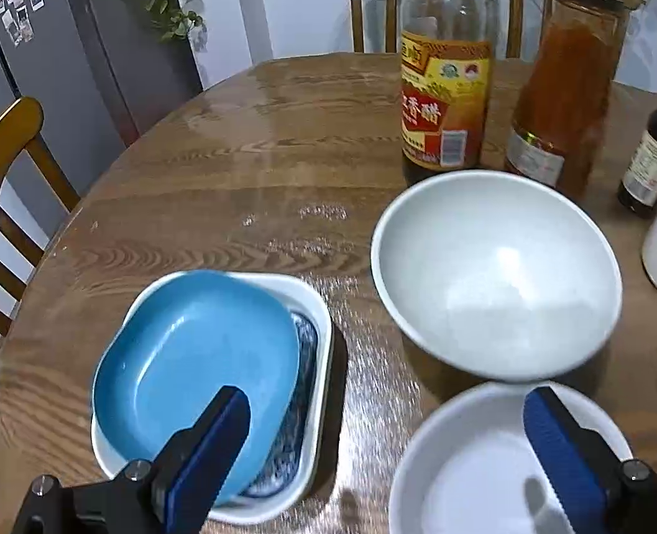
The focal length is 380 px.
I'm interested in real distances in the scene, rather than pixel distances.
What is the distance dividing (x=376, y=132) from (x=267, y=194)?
134mm

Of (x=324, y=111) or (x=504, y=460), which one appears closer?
(x=504, y=460)

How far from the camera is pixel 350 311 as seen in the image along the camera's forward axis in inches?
9.91

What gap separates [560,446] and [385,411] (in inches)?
5.45

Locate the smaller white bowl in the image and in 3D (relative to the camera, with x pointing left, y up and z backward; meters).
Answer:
(490, 510), at (-0.081, -0.130, -0.159)

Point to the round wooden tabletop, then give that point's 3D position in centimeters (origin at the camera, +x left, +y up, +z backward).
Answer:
[241,143], at (10.1, 13.9, -40.8)

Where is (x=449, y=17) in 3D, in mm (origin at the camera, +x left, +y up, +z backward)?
(-65, 150, -184)

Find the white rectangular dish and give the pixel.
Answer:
(309,311)

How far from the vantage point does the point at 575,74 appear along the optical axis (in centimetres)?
18.8

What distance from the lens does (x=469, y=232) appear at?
0.784 feet

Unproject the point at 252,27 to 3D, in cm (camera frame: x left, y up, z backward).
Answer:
(30.8, 85.5, -115.9)

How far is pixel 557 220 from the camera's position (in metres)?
0.214

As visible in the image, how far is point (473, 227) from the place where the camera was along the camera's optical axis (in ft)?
0.781

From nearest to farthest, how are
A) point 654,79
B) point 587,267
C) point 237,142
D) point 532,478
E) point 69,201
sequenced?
point 532,478
point 587,267
point 237,142
point 69,201
point 654,79

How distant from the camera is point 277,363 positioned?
0.702 ft

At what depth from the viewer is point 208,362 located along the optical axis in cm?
22.8

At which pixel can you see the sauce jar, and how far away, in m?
(567, 87), 0.196 m

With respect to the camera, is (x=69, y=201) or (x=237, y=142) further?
(x=69, y=201)

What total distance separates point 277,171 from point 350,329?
18.9 cm

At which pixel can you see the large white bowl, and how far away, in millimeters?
(496, 273), 241 millimeters

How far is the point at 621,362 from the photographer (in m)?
0.192

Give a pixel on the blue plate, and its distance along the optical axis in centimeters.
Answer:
(191, 367), 22.8 centimeters

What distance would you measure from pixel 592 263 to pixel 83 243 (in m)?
0.458
